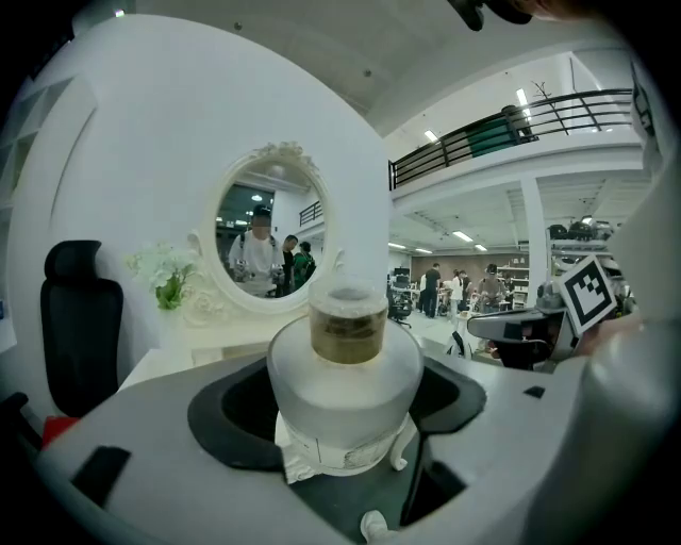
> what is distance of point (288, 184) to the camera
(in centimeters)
60.3cm from the camera.
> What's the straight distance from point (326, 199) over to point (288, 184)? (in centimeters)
It comes to 17.1cm.
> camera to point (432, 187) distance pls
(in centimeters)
It's about 227.9cm away.
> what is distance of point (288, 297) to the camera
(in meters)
The camera is 0.599m from point (288, 297).
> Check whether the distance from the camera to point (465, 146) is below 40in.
no
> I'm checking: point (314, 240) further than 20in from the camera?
yes
